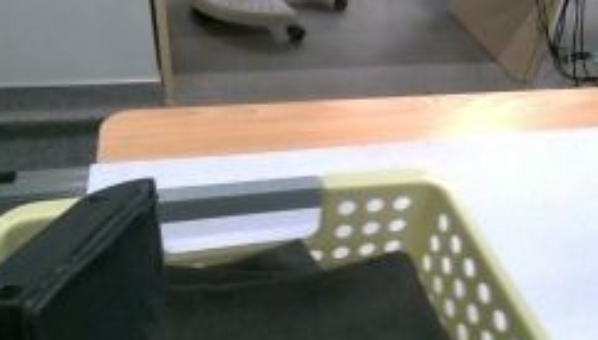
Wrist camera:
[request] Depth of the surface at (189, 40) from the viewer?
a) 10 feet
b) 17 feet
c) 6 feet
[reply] c
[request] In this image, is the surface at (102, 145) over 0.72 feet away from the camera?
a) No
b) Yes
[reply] b
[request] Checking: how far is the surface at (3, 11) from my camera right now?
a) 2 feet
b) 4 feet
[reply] b
